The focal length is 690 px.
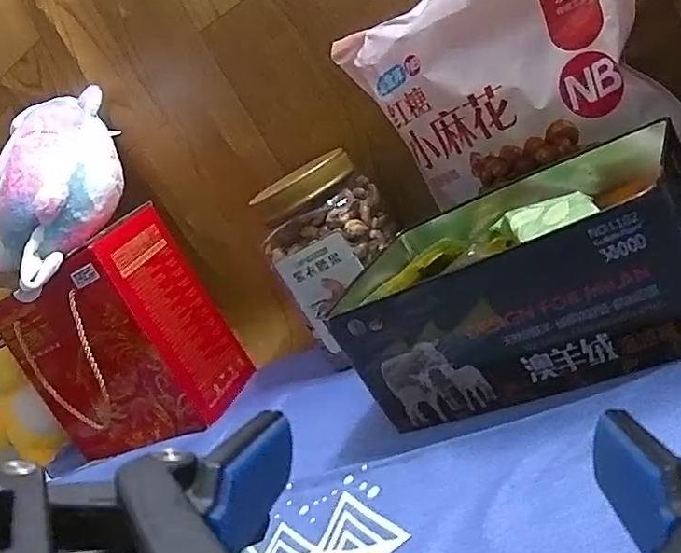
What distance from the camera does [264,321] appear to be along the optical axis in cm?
71.0

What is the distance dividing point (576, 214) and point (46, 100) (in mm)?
568

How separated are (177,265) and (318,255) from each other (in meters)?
0.18

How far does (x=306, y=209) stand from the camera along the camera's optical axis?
533mm

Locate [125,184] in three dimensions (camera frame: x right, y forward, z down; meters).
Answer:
(-0.225, 0.696, -0.094)

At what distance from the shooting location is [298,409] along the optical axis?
528 mm

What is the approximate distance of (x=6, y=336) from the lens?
0.68 m

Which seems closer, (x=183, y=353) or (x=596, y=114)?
(x=596, y=114)

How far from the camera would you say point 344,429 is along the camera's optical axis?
0.45 meters

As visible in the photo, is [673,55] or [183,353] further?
[183,353]

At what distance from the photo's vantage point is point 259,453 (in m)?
0.12

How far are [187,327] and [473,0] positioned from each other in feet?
1.25

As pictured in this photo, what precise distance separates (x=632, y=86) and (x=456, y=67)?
0.402 feet

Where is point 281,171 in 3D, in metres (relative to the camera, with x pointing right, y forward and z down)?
(-0.055, 0.629, -0.096)

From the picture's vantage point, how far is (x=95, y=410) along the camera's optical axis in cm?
66.2

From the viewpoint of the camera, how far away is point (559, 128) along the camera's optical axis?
432 millimetres

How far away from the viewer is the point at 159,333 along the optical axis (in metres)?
0.61

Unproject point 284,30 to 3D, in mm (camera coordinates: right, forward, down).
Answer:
(-52, 562, -207)

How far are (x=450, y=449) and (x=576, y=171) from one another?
0.19 meters

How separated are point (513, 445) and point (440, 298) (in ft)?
0.27

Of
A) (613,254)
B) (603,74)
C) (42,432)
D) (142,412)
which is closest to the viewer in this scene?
(613,254)

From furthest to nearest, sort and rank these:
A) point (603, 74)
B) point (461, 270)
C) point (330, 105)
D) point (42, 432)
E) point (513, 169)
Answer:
point (42, 432), point (330, 105), point (513, 169), point (603, 74), point (461, 270)

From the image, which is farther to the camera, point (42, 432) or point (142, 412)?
point (42, 432)
